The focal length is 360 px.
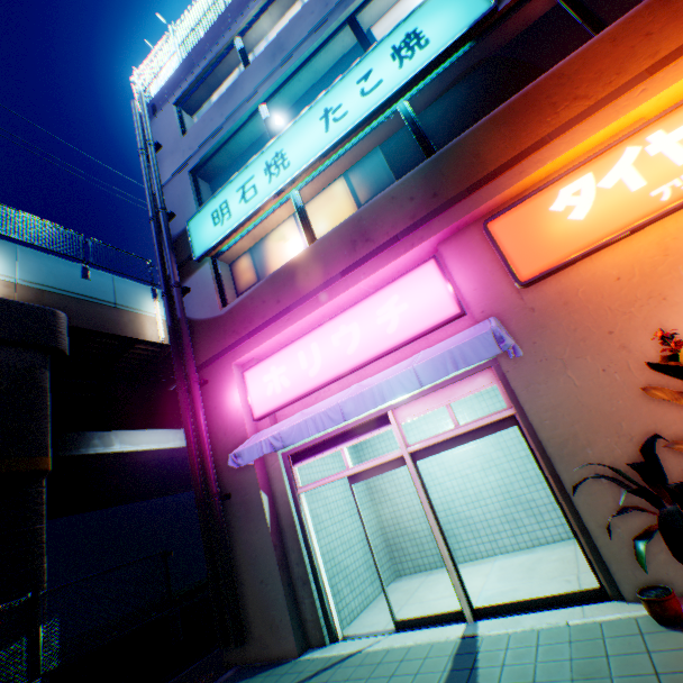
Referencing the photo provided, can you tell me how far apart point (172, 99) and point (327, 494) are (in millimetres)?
12515

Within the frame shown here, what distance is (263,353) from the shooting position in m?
7.90

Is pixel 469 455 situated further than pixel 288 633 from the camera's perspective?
Yes

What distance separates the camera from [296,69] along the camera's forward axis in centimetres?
863

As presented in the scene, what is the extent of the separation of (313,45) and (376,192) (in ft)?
13.4

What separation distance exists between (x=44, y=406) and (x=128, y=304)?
5.24m

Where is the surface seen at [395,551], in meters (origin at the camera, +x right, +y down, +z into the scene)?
(1.30, 5.06, 8.67)

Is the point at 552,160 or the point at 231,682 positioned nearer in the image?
the point at 552,160

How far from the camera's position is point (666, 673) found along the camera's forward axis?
9.91 ft

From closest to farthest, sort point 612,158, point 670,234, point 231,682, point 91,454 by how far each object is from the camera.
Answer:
point 670,234
point 612,158
point 231,682
point 91,454

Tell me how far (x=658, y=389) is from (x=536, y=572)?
147 inches

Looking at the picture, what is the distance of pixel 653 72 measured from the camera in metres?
4.81

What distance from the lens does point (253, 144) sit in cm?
984

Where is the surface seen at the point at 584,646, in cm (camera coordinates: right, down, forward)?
(249, 313, 371)

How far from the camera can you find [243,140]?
9775 millimetres

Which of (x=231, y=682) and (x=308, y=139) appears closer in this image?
(x=231, y=682)

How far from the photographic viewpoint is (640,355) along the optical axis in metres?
4.58

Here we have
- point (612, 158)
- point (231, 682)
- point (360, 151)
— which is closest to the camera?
point (612, 158)

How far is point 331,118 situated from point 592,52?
443 cm

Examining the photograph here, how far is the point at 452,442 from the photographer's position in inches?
224

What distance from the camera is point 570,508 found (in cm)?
474

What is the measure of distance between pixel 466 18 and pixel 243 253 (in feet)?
21.2

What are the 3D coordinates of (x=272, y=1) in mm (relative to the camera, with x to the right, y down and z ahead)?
(-1869, -9130, 9691)
